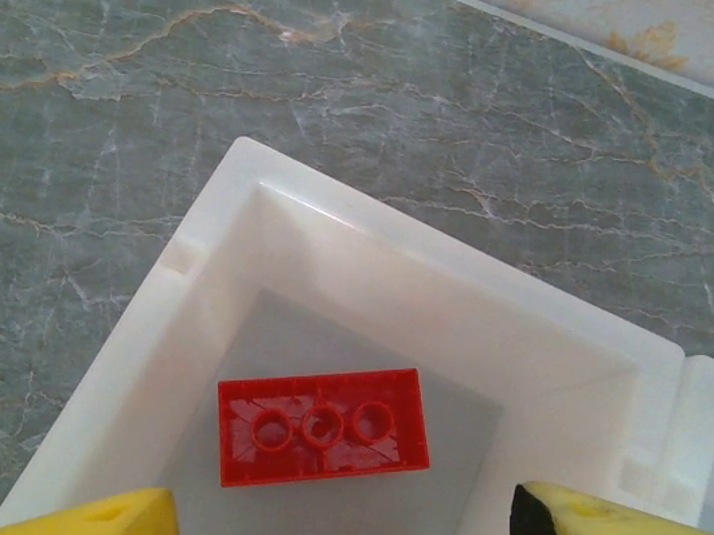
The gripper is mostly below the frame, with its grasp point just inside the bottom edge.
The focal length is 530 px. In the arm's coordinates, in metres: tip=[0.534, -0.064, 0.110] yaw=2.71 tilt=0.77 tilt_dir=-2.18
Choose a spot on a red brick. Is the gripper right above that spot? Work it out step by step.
Red brick: at (322, 426)
Spot straight below the gripper: (298, 499)
Offset right in the image ≈ 0.006 m
Offset up in the image ≈ 0.021 m
Image right, in the arm's axes = (cos(yaw), sin(yaw)) = (cos(2.71), sin(2.71)) = (-0.908, 0.418)
Image up, in the arm's axes = (-sin(yaw), cos(yaw)) = (-0.418, -0.908)
Move = offset right * image right + offset up * image up = 0.006 * (-0.908, 0.418) + 0.021 * (-0.418, -0.908) = (-0.014, -0.017) m
Goal = tip + move = (0.534, -0.064) + (-0.014, -0.017) = (0.520, -0.081) m
Distance to move = sqrt((-0.014)^2 + (-0.017)^2) = 0.022 m
Lined up (within 0.02 m)? 0.022 >= 0.02, so no
